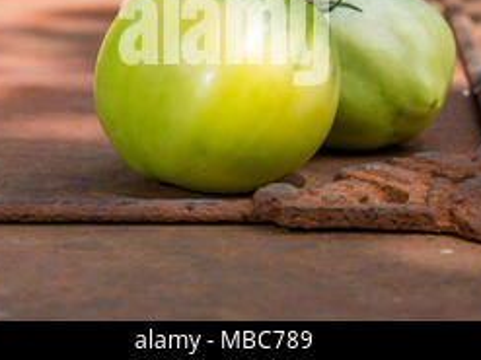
viewer distance to the smaller green tomato at column 388, row 67 (millimetres) = 622
camera-to-green tomato at column 213, row 86 distance (millimetres) = 564
pixel column 283, row 20 depth from viewpoint (millimetres) = 571
camera-to-pixel column 261, row 178 distance (millimetres) = 579
measured distance the green tomato at column 213, row 86 to the smaller green tomato at column 388, row 67 (millimetres) = 81
point-to-point distance pixel column 370, row 26–pixel column 361, row 49 (millimetres) = 9
pixel column 370, row 26 depth (from camera) (millimetres) = 625
